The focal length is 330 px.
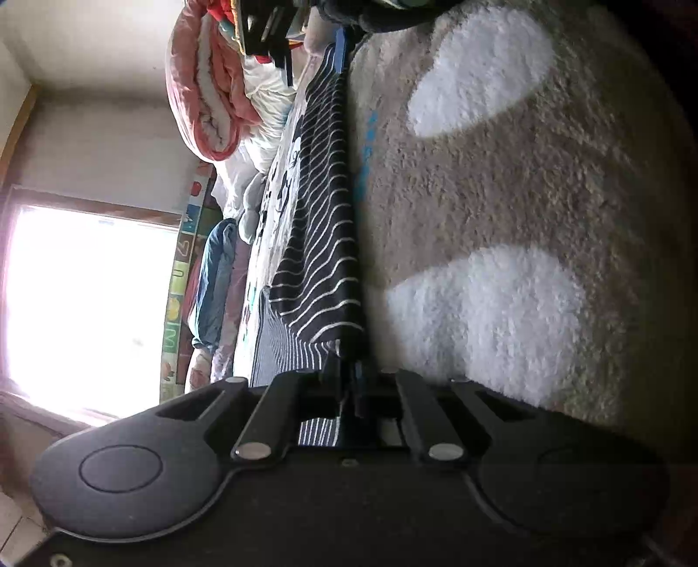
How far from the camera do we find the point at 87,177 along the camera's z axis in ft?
4.75

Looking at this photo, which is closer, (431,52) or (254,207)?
(431,52)

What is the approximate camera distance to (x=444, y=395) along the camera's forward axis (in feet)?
0.28

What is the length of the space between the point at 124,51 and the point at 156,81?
336 millimetres

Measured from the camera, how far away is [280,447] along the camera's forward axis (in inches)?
2.48

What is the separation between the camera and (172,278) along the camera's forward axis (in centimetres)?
162.4

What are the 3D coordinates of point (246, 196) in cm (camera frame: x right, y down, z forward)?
(-38.1, -30.8, 111.8)

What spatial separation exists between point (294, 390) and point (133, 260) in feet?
6.72

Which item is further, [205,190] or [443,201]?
[205,190]

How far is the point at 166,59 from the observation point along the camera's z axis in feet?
2.56

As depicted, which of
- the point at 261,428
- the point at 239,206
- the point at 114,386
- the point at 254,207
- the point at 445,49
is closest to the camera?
the point at 261,428

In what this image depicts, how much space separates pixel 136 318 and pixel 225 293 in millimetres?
858

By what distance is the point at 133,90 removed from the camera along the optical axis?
56.21 inches

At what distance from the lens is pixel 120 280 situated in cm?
162.4

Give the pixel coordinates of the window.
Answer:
(87, 305)

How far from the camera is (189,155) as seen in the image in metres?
1.69

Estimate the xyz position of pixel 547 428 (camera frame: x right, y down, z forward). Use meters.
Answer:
(0.046, 0.035, 0.061)

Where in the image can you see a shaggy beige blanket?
[502, 196]

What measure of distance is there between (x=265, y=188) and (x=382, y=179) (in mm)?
1013
